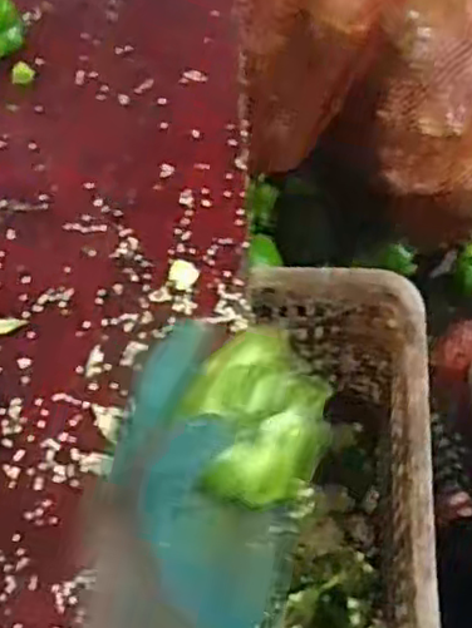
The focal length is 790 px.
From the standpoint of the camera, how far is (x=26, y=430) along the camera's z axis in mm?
555

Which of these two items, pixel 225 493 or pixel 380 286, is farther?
pixel 380 286

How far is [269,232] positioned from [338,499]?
323 millimetres

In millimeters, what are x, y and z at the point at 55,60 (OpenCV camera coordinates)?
(-149, -210, 707)

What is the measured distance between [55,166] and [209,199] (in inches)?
4.99

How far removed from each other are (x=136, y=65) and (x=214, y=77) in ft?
0.222

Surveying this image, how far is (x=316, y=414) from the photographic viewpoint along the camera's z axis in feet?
1.331

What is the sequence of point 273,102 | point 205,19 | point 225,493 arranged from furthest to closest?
point 273,102, point 205,19, point 225,493

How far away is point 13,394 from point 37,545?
0.361 ft

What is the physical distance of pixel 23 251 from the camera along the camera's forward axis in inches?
24.55

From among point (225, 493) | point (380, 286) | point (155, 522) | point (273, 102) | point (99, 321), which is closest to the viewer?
point (155, 522)

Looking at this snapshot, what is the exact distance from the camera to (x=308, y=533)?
76.0 cm

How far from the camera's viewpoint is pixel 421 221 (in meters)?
1.004

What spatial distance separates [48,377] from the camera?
1.877ft

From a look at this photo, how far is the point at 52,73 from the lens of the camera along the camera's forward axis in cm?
70.2

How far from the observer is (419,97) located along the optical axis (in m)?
0.813

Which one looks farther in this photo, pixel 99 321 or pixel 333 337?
pixel 333 337

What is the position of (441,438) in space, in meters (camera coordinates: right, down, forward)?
(0.216, 0.130, 0.805)

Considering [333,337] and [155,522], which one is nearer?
[155,522]

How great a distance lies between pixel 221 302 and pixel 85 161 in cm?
17.0

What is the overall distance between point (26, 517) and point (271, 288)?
26.9 centimetres

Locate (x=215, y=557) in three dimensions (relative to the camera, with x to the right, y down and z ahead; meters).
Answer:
(-0.010, 0.111, 0.352)

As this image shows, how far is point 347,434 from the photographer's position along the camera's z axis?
84.2 centimetres
